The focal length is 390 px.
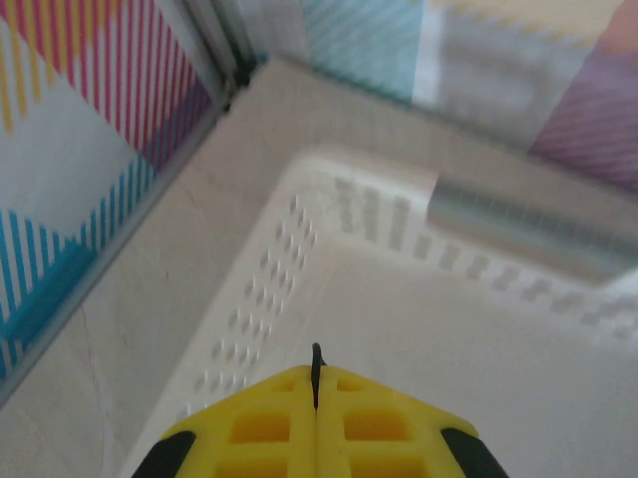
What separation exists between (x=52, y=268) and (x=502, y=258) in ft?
1.031

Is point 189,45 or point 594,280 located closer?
point 594,280

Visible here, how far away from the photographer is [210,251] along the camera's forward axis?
265mm

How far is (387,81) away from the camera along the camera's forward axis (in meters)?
0.282

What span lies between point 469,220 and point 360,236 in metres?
0.074

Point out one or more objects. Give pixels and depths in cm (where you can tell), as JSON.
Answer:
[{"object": "white basket", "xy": [299, 229], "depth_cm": 20.2}, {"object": "thin black cable", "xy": [317, 357]}]

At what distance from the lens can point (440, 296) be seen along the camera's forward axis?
224 mm

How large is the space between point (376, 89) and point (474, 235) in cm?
16.5

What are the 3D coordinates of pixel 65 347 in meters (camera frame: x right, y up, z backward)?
(-0.164, -0.071, -0.257)

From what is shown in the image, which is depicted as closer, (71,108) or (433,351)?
(433,351)

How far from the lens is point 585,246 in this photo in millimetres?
149

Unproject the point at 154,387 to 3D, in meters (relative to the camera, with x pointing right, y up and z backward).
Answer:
(-0.097, -0.090, -0.238)

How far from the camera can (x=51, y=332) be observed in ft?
1.009

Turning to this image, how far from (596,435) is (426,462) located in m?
0.192

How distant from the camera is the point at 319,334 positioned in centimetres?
22.9

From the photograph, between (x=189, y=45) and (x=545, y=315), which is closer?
(x=545, y=315)

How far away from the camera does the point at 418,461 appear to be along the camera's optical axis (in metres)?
0.058

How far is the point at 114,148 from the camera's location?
0.302 metres
